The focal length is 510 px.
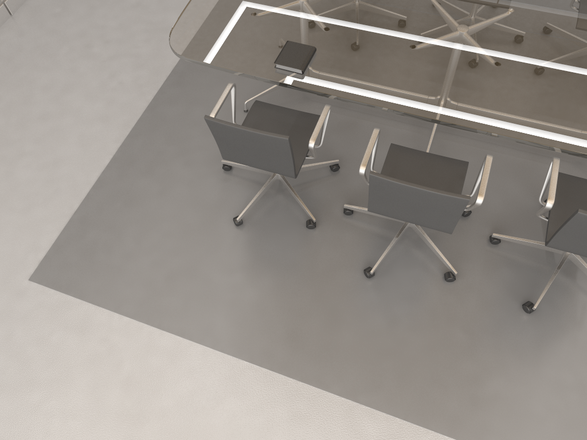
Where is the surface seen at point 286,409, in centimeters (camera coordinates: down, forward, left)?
(91, 244, 3)

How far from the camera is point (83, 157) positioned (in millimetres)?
3313

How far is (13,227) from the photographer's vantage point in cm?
306

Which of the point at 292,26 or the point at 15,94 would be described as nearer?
the point at 292,26

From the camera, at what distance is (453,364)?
2.50 m

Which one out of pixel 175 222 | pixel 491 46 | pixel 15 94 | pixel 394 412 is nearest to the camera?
pixel 394 412

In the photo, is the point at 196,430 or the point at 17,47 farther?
the point at 17,47

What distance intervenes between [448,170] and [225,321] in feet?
4.57

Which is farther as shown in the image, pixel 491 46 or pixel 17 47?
pixel 17 47

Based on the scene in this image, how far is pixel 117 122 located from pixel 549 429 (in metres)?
3.08

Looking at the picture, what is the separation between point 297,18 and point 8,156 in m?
2.09

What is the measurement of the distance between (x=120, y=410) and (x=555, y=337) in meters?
2.19

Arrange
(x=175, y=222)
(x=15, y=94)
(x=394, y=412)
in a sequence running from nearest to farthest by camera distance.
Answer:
(x=394, y=412), (x=175, y=222), (x=15, y=94)

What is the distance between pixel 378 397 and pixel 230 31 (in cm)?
205

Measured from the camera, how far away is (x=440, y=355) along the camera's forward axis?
8.30 feet

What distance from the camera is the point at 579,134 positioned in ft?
7.50

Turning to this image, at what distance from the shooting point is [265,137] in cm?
232

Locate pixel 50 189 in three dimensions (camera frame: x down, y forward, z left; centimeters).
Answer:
(-19, 319, 153)

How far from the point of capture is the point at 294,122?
9.20 ft

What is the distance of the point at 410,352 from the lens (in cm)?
254

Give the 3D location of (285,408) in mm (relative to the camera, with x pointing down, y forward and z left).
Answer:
(905, 2444, 37)

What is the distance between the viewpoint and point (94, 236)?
2.99 metres

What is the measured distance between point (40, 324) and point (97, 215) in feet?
2.29
